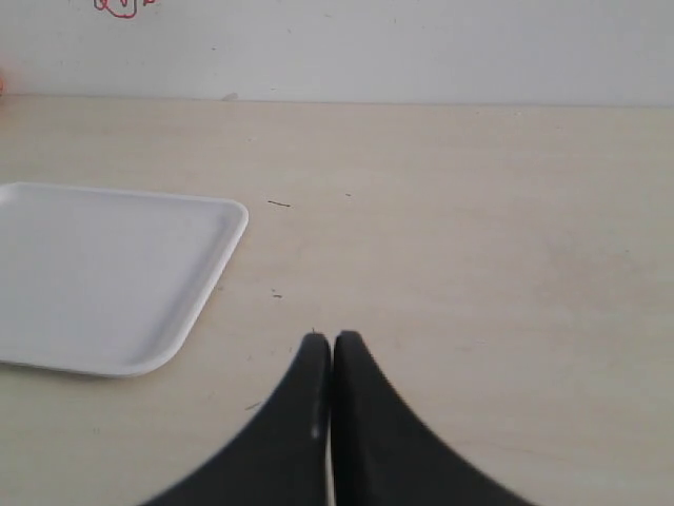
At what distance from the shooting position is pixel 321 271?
0.404 meters

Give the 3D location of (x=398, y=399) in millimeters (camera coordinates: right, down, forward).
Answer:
(11, 28, 88)

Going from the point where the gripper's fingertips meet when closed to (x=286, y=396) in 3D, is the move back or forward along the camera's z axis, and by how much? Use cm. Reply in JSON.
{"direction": "back", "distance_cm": 3.3}

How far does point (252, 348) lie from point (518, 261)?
214 millimetres

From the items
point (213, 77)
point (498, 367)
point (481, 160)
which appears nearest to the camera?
point (498, 367)

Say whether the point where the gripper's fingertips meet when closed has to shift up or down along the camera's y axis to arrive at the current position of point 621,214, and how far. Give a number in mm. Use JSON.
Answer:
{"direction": "up", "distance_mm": 47}

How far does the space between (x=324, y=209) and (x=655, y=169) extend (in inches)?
12.88

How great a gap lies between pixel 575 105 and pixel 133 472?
60.6 cm

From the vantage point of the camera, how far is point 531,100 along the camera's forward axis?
0.637 m

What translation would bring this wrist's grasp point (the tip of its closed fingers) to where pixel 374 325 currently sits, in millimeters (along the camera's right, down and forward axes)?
(27, 32, 238)

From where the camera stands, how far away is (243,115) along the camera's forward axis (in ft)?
2.130

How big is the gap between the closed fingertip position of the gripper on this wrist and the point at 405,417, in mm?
40

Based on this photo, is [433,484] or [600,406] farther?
[600,406]

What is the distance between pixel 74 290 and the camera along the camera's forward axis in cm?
39.3

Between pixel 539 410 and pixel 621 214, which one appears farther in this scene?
pixel 621 214

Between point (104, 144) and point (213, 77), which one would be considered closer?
point (104, 144)

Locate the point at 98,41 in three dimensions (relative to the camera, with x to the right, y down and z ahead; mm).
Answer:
(-299, -240, 661)

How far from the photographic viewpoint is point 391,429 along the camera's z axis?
0.256ft

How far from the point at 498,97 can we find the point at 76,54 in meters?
0.539

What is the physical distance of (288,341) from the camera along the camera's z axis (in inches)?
13.72

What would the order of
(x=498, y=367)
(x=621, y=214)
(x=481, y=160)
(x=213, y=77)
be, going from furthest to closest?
(x=213, y=77)
(x=481, y=160)
(x=621, y=214)
(x=498, y=367)

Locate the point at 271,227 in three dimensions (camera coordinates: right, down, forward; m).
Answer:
(-0.056, -0.004, 0.455)

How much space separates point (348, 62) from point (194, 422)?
472mm

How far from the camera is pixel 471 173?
20.39 inches

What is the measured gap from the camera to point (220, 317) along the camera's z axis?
36.8 cm

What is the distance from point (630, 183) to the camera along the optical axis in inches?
19.30

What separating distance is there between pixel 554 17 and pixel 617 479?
487mm
